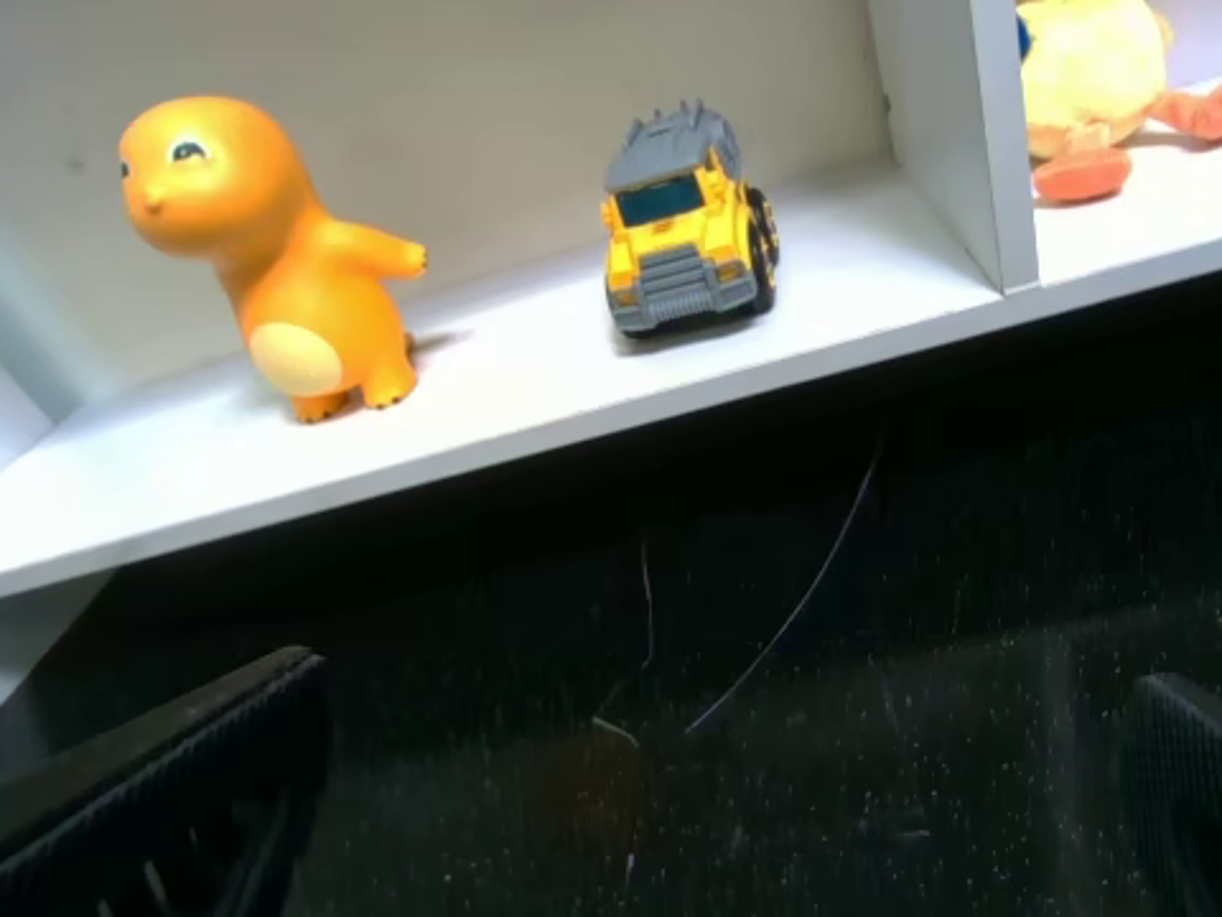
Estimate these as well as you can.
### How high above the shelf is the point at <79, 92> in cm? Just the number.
15.6

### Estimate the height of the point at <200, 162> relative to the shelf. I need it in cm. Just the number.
11.8

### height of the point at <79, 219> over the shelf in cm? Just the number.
10.0

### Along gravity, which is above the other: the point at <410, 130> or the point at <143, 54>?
point at <143, 54>

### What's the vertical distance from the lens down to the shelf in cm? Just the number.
14.1

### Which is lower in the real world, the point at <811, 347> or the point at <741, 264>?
point at <811, 347>

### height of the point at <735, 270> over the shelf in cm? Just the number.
2.7

